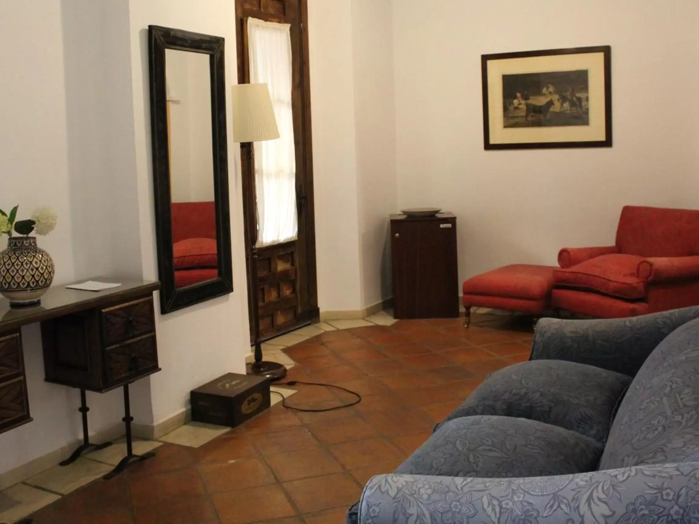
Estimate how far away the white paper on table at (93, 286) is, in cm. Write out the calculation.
Edges: (66, 288), (121, 283)
Actual span ~ 26.4 cm
Span in the image = sqrt((121 - 66)**2 + (288 - 283)**2) = 55 px
Focal length ~ 780 px
Distance from the camera = focal length * actual span / span in the image = 780 * 26.4 / 55 = 374.4 cm
